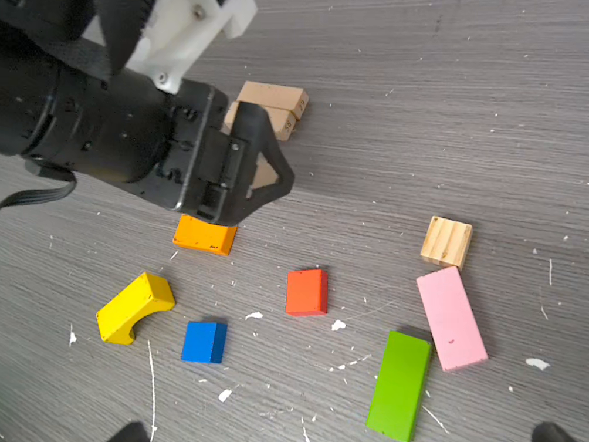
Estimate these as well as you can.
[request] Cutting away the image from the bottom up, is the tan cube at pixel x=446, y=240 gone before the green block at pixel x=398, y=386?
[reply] No
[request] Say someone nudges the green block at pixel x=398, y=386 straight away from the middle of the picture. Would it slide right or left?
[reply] Right
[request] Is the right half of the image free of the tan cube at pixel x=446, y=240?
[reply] No
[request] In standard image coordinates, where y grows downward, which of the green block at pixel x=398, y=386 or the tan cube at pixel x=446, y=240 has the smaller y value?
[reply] The tan cube
